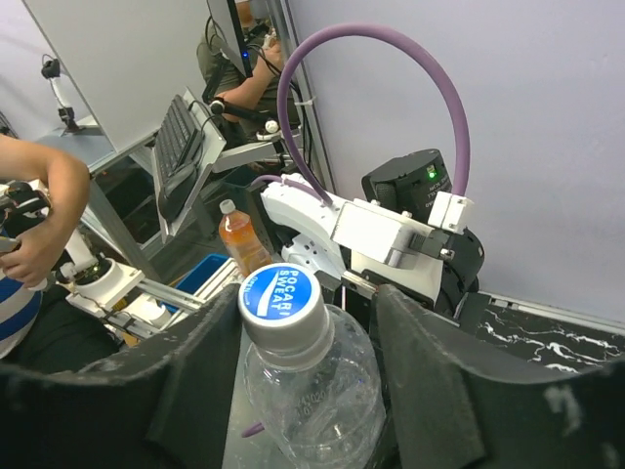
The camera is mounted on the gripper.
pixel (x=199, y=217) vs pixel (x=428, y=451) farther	Pixel (x=199, y=217)
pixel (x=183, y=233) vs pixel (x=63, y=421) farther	Pixel (x=183, y=233)
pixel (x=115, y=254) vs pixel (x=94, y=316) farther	Pixel (x=115, y=254)
